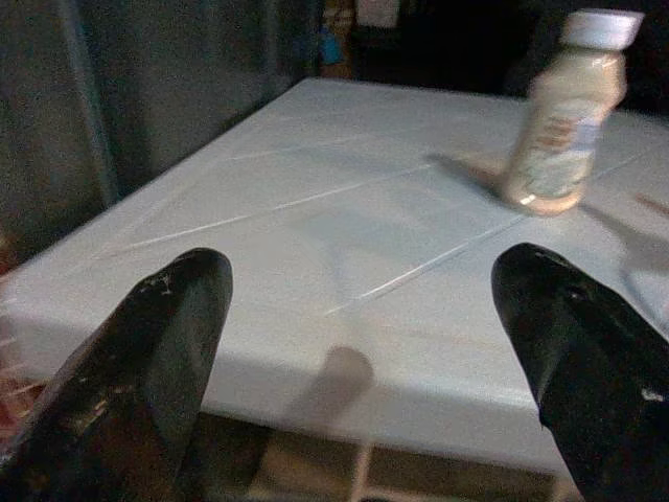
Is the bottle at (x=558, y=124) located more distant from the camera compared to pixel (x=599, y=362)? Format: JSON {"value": true}
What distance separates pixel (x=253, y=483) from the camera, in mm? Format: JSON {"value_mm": 840}
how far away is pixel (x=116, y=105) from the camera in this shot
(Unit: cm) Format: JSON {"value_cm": 31.0}
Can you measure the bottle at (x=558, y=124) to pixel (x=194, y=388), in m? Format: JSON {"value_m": 0.289}
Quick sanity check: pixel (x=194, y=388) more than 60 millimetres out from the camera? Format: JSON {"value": true}
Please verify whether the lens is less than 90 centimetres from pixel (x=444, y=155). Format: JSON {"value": true}
